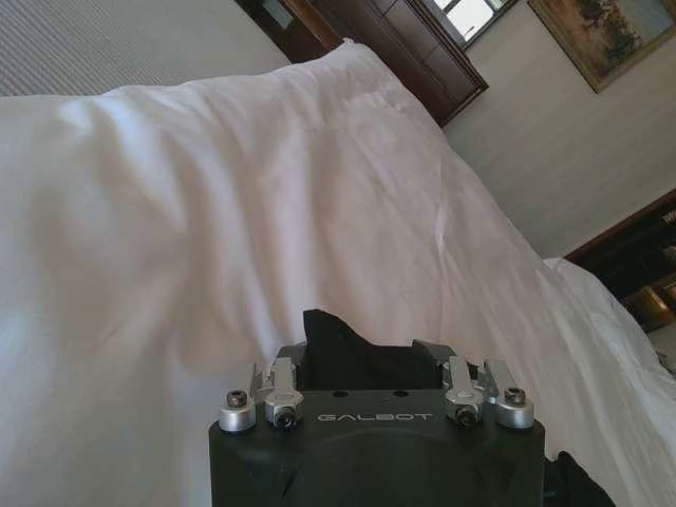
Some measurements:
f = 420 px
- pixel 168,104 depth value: 28.5 cm
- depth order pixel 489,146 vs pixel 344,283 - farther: Pixel 489,146
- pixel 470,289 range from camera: 50.4 cm
